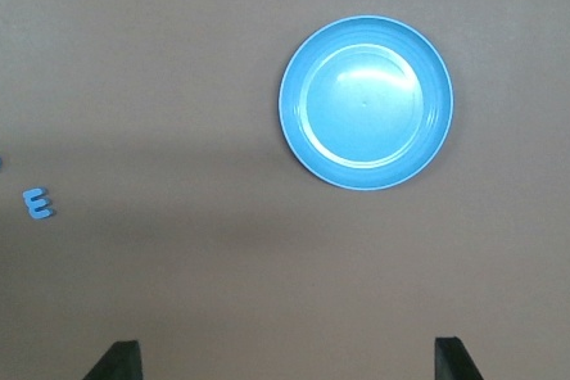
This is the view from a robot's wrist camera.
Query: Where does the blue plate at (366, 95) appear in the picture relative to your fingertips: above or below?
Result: above
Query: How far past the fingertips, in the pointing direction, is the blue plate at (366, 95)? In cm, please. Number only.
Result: 43
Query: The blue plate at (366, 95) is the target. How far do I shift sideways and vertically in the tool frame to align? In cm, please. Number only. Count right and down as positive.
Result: (7, -9)
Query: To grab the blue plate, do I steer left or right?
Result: right
